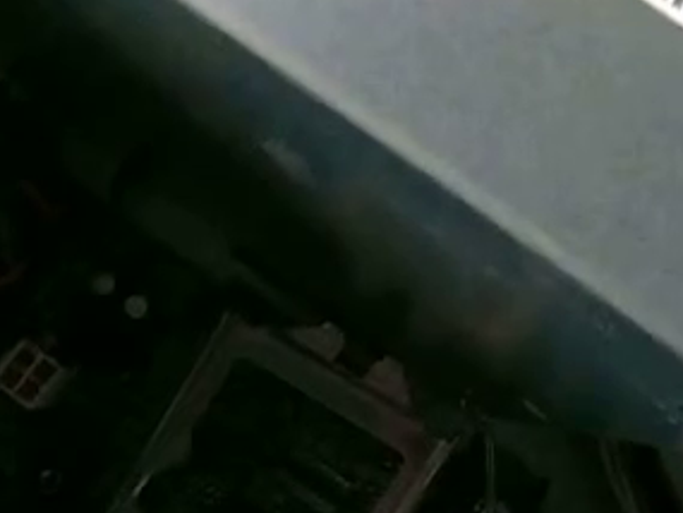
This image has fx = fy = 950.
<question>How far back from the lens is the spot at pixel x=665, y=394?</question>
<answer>About 7.4 cm.</answer>
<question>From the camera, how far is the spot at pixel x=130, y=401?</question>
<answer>About 19.7 cm.</answer>
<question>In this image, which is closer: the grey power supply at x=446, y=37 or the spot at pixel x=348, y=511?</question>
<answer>The grey power supply at x=446, y=37.</answer>
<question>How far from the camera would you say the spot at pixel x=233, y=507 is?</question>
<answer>About 19.5 cm.</answer>
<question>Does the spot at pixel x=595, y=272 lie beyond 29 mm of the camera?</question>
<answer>Yes.</answer>
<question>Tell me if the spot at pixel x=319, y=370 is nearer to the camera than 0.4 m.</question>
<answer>Yes.</answer>
